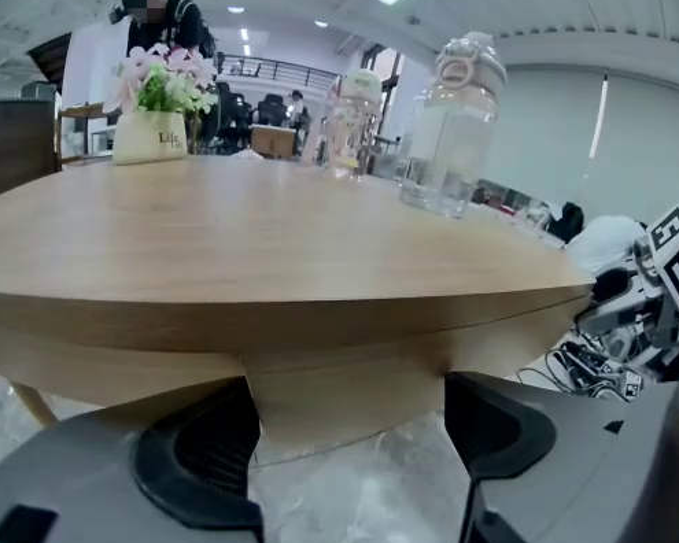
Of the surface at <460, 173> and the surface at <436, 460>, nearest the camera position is the surface at <460, 173>.
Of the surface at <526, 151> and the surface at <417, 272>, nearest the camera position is the surface at <417, 272>.
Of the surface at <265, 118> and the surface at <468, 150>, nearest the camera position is the surface at <468, 150>.
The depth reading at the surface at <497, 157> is 218.9 cm.
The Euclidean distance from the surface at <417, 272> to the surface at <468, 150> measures 16.1 cm.
